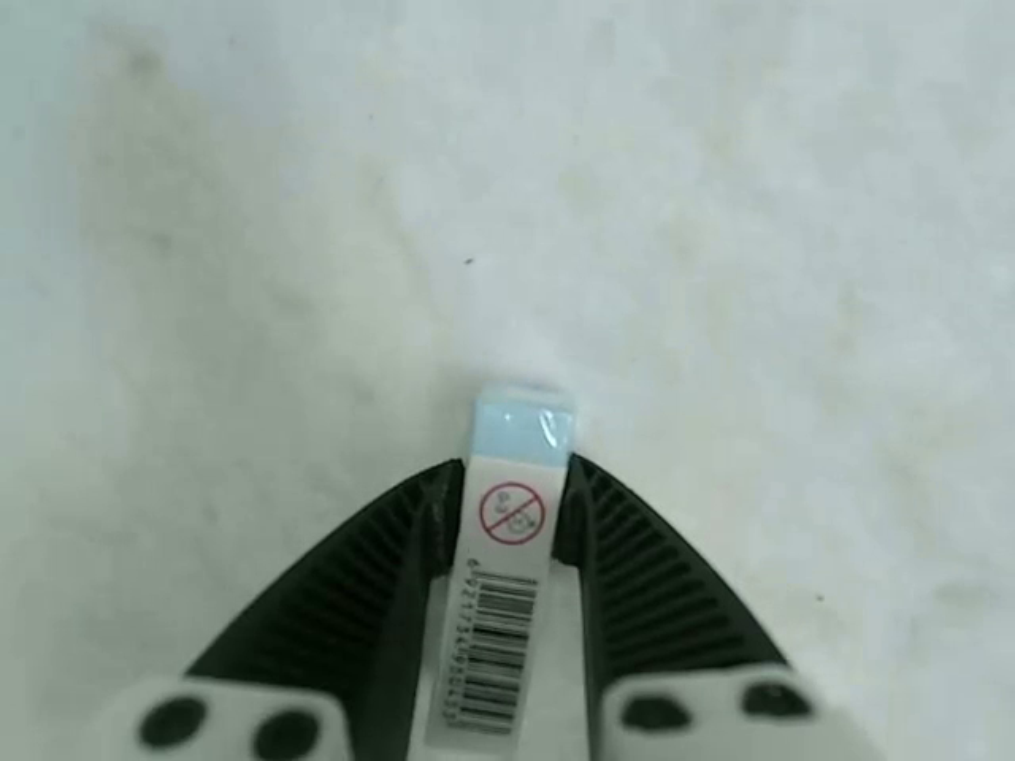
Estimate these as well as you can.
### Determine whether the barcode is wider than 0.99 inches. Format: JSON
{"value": false}

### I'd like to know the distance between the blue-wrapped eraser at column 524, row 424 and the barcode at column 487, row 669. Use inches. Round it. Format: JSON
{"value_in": 2}

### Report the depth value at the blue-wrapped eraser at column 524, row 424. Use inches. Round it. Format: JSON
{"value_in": 5}

